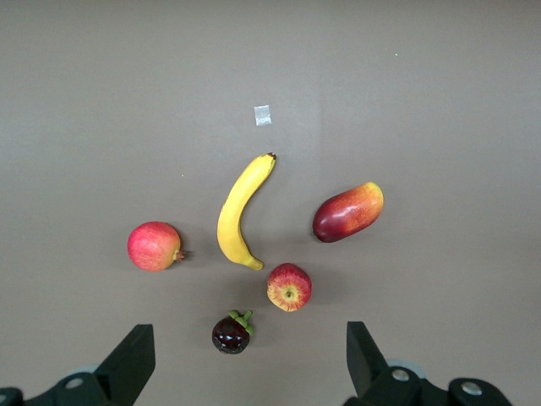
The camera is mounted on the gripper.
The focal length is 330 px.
the small red apple @ (288, 282) grip opening = 7 centimetres
width of the dark purple fruit in scene = 7 centimetres
depth to the small red apple @ (288, 282) = 49 centimetres
